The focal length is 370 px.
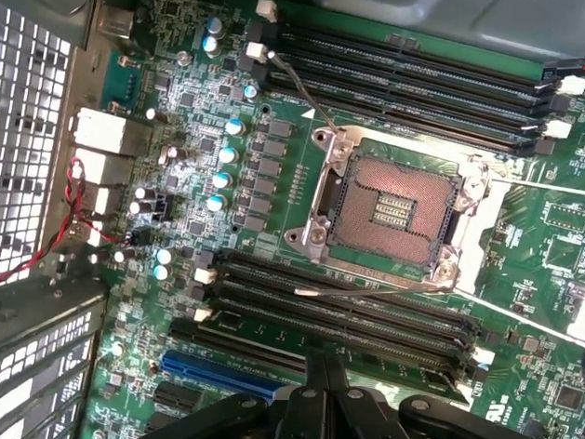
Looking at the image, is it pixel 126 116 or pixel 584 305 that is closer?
pixel 584 305

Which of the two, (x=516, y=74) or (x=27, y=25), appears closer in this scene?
(x=27, y=25)

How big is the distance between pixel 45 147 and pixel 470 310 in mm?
227

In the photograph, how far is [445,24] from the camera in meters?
0.175

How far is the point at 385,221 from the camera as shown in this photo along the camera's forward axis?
0.196 metres

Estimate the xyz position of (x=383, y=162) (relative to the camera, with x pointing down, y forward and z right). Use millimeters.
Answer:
(-30, 192, 48)

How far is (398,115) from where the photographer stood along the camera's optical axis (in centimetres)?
18.7

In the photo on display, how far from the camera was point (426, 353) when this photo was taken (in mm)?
199

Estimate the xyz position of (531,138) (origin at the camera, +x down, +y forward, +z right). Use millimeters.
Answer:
(-41, 181, 119)

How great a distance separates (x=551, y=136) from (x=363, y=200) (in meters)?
0.093

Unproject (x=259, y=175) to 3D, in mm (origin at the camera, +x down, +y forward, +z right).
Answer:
(-24, 200, -18)

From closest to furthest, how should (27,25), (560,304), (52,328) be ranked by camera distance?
(27,25)
(52,328)
(560,304)

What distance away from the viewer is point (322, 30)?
18.7 cm

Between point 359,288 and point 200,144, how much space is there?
118mm

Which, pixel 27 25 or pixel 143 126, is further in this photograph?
pixel 143 126

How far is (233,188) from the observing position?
7.97 inches

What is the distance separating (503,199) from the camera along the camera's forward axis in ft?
0.582

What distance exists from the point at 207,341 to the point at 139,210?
0.081 metres

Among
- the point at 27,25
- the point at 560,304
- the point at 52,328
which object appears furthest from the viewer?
the point at 560,304

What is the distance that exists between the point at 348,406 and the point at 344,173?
12.2 cm

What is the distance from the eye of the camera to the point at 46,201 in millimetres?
174

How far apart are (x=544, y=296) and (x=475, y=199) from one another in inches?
2.59

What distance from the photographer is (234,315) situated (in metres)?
0.198
